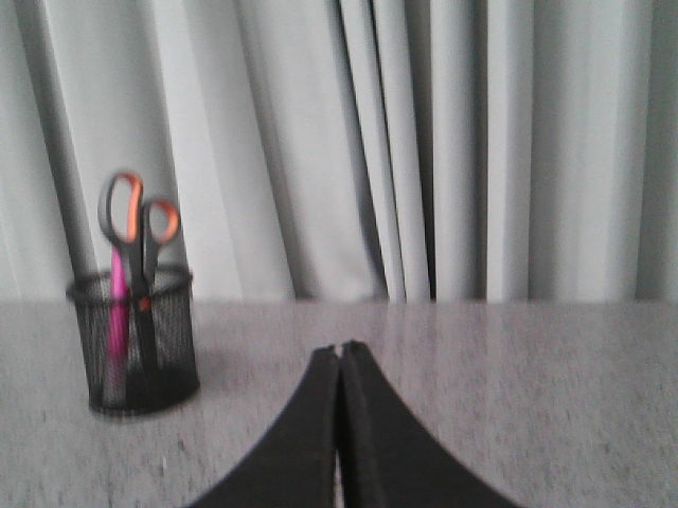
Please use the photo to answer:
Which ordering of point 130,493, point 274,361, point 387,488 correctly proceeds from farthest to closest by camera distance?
point 274,361, point 130,493, point 387,488

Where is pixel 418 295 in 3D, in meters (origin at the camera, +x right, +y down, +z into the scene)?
(0.091, 0.063, 0.620)

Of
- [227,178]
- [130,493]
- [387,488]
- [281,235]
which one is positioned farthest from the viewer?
[281,235]

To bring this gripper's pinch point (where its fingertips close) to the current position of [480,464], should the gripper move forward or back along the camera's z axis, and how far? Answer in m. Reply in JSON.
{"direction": "forward", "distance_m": 0.198}

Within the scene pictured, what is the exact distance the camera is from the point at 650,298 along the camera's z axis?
609 millimetres

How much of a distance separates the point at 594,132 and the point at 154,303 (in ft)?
1.552

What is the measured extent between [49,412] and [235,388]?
0.450 ft

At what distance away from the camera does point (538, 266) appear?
2.027ft

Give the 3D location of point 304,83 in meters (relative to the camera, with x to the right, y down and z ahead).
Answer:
(-0.044, -0.185, 0.599)

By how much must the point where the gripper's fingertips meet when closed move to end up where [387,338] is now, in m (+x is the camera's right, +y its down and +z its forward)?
(0.043, 0.062, 0.392)

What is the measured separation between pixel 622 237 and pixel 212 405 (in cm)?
45.8

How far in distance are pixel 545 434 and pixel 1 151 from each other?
0.656 metres

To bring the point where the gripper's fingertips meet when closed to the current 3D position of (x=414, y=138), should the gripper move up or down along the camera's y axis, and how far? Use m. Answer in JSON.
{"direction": "up", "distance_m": 0.150}

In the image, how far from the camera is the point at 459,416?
1.202 ft

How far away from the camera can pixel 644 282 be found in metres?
0.607

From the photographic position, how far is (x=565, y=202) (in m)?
0.595

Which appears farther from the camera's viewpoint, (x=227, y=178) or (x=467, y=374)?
(x=227, y=178)

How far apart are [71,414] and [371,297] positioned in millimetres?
358

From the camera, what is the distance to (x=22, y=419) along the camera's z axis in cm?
38.5

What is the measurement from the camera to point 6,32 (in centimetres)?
60.4

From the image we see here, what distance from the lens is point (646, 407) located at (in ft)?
1.220

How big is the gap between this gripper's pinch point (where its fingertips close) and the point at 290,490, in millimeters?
55

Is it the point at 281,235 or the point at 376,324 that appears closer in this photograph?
the point at 376,324

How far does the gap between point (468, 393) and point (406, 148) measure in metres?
0.288

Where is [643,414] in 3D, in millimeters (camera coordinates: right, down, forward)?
(209, 119, 364)

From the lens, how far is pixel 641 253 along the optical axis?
0.607 metres

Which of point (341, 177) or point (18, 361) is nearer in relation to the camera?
point (18, 361)
